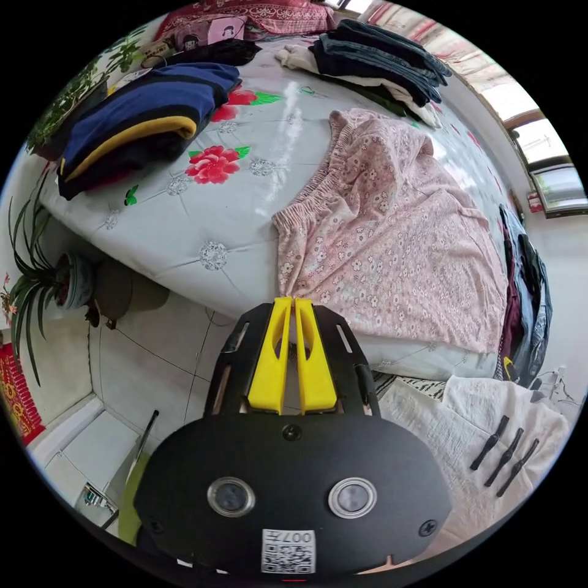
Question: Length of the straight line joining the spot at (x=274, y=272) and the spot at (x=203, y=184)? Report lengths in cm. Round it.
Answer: 15 cm.

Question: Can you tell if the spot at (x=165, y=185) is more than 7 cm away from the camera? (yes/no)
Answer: Yes.

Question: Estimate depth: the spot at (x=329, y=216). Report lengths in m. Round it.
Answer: 0.19 m.

